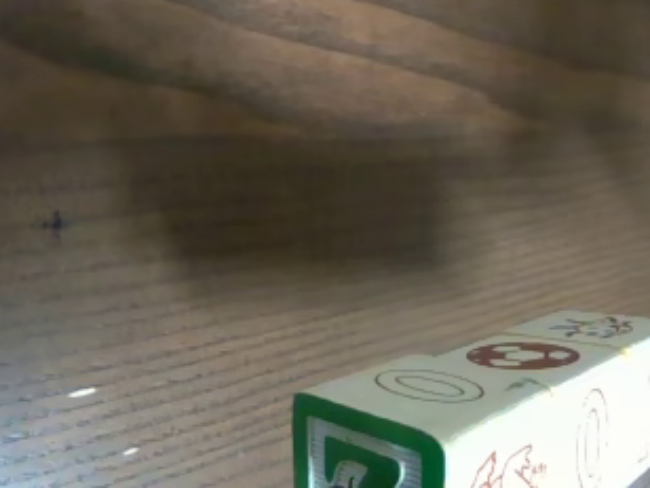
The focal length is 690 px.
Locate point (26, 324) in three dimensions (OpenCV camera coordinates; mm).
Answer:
(-59, 16, 139)

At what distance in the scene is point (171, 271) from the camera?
156 millimetres

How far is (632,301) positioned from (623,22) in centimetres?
11.0

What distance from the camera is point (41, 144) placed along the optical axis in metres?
0.14

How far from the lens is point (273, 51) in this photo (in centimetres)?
16.9

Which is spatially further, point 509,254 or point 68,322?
point 509,254

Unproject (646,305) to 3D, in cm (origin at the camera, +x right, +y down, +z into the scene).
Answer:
(13.7, 2.6, 28.1)

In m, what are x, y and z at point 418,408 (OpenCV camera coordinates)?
(0.014, 0.024, 0.099)

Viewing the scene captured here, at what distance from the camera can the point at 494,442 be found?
0.316ft

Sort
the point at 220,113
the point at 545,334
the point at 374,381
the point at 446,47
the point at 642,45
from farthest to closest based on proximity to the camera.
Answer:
the point at 642,45
the point at 446,47
the point at 220,113
the point at 545,334
the point at 374,381

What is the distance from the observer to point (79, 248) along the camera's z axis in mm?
144

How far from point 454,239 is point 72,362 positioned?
0.380 feet

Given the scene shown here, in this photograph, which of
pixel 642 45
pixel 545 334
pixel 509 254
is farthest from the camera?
pixel 642 45

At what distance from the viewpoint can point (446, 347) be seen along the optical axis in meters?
0.21

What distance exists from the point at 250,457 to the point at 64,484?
44 millimetres

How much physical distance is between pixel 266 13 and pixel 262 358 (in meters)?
0.08

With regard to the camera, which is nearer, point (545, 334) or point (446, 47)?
point (545, 334)

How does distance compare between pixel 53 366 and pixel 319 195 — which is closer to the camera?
pixel 53 366

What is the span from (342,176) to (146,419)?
0.08 metres

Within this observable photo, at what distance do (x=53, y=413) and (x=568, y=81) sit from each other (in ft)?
0.64

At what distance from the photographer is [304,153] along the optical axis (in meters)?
0.18

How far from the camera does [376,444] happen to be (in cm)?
9.6

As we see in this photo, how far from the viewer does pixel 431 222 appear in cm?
20.3
